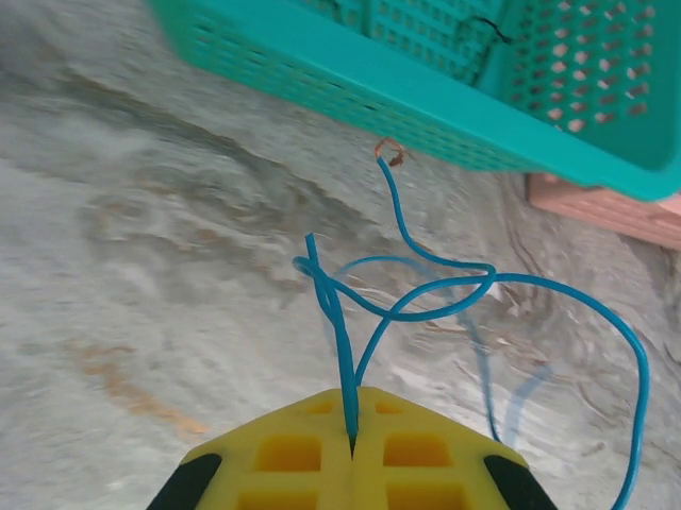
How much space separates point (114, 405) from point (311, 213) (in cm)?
12.8

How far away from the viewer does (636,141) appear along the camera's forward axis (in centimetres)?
19.6

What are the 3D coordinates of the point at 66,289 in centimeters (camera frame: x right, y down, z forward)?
(-11.8, 1.4, 17.5)

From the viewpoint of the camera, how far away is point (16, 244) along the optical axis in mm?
170

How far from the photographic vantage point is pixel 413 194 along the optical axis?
249mm

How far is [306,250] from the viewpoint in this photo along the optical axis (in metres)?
0.22

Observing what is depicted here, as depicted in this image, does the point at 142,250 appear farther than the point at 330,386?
No

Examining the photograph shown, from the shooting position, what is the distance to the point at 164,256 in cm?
19.2

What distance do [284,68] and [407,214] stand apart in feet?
0.38

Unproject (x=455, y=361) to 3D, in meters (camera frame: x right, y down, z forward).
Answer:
(0.067, 0.064, 0.252)

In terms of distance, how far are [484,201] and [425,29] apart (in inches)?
4.48

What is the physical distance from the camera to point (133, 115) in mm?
191

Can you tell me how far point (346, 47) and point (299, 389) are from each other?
0.16m

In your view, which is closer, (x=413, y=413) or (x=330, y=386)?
(x=413, y=413)

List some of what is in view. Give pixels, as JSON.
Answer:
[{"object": "blue cable", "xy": [426, 303]}]

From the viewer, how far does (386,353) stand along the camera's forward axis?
0.767 feet

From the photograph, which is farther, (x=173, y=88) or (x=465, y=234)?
(x=465, y=234)

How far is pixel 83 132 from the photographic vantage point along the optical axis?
183 mm
